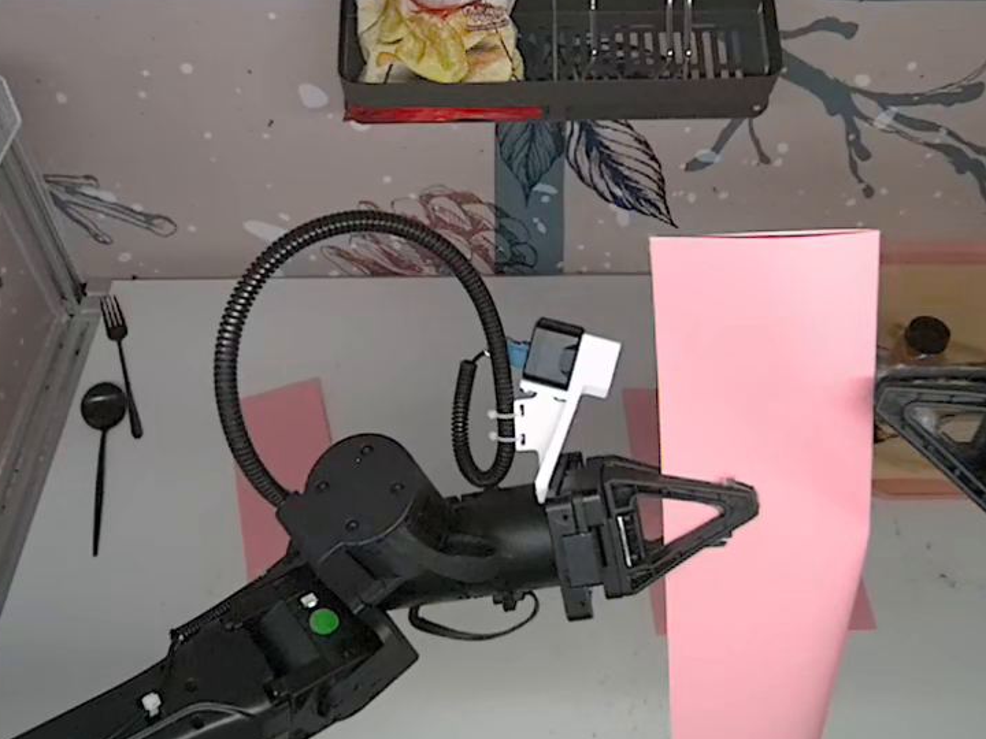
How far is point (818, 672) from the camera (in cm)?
54.0
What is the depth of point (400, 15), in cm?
86.7
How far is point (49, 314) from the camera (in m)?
1.267
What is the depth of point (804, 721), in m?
0.546
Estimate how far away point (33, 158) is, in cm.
114.3
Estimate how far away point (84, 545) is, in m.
1.000
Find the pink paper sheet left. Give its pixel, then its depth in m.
(277, 427), 1.103 m
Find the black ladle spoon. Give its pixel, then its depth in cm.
(104, 407), 110.9 cm
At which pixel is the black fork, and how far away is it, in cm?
(118, 327), 119.4 cm
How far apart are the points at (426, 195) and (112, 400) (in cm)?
43.3
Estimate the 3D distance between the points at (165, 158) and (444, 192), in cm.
32.7
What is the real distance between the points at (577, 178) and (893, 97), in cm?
36.5
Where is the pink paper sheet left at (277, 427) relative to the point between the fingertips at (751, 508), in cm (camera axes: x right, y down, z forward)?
-37.4, -0.4, 58.2
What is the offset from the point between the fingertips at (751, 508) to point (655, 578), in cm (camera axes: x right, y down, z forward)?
-5.1, 3.6, -0.4
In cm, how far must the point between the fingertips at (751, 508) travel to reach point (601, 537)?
8.1
